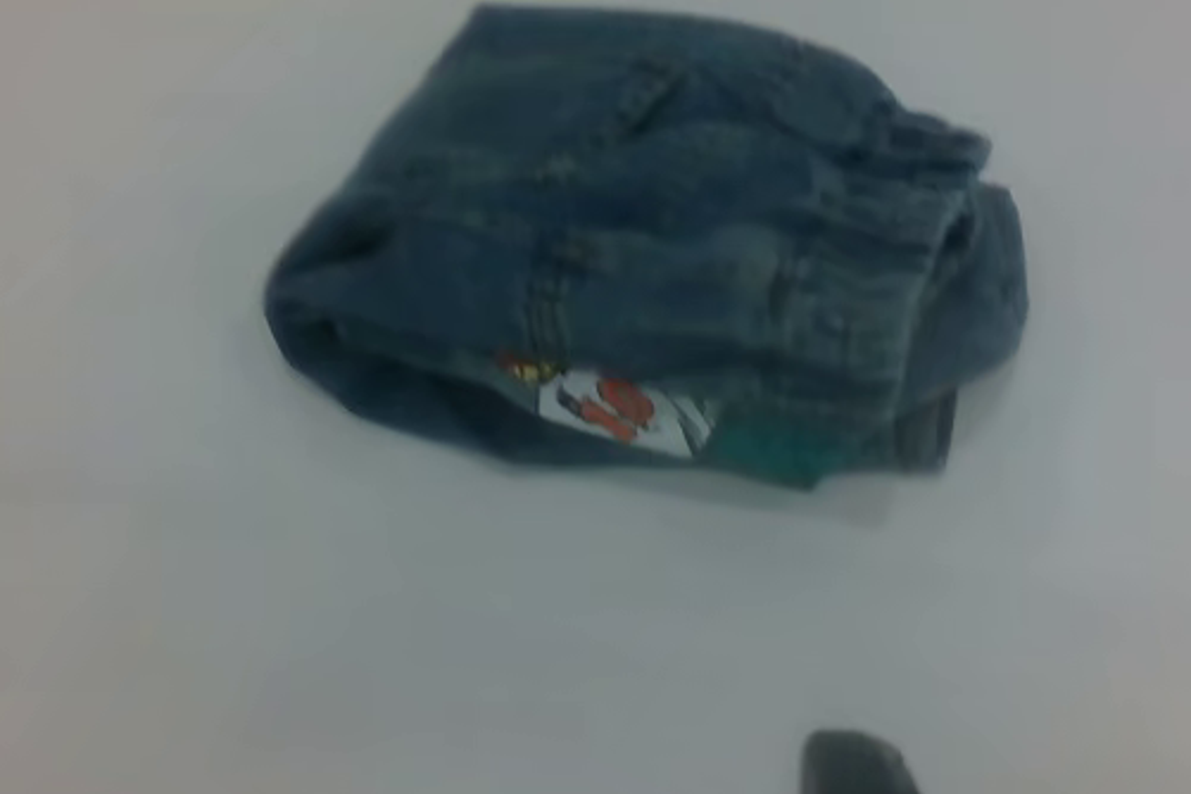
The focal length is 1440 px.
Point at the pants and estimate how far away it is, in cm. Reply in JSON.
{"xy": [643, 241], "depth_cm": 48.7}
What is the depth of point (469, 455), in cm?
52.5
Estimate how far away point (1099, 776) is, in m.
0.462
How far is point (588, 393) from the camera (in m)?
0.487
